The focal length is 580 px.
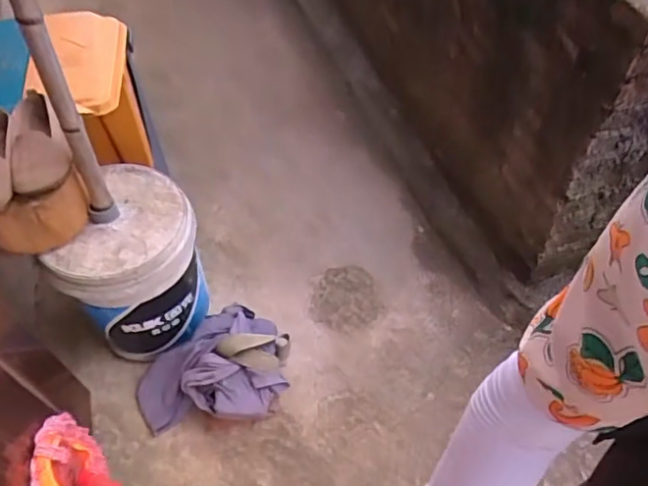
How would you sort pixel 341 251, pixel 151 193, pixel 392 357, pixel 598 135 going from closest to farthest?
pixel 598 135, pixel 151 193, pixel 392 357, pixel 341 251

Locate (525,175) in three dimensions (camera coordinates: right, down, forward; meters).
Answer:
(0.429, -0.144, 1.211)

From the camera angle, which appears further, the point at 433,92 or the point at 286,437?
the point at 433,92

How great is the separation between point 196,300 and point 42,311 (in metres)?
0.464

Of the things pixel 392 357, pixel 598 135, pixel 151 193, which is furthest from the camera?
pixel 392 357

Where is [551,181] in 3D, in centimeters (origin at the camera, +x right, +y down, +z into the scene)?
(44.9, -12.2, 112.4)

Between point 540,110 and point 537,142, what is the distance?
65 millimetres

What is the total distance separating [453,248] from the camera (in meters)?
1.432

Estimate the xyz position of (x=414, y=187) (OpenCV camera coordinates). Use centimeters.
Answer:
(25.7, -15.8, 162.0)

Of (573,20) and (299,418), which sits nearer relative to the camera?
(573,20)

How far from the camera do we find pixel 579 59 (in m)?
0.991

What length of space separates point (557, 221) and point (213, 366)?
76.0cm

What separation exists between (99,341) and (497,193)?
3.221 feet

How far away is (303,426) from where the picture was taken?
1.230m

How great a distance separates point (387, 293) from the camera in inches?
55.26

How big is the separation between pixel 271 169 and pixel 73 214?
2.271 feet

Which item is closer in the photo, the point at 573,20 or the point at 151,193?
the point at 573,20

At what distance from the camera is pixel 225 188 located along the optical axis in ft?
5.168

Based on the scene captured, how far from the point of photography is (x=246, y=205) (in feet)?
5.157

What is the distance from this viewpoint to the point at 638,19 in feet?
2.659

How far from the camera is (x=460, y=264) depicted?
1.407m

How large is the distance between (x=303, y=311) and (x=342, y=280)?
0.124 m

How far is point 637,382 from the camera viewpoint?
0.919 feet
